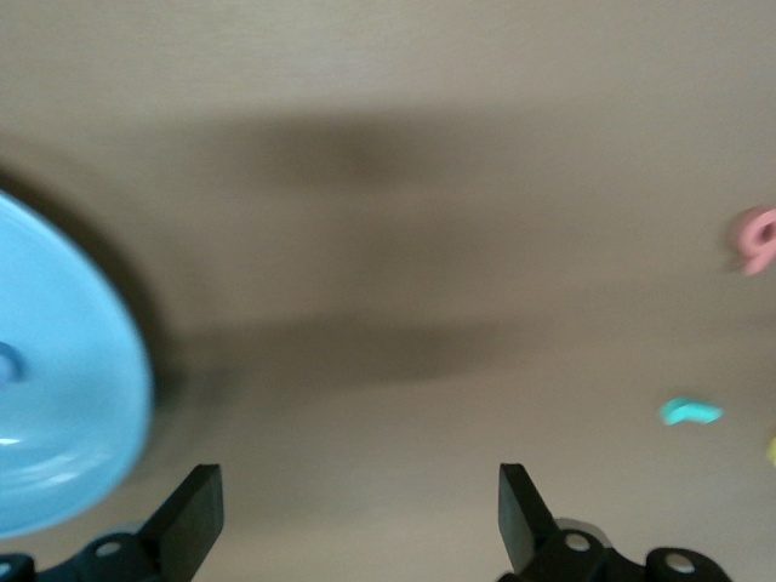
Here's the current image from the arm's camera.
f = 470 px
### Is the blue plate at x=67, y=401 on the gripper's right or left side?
left

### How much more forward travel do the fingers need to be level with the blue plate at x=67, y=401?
about 62 mm

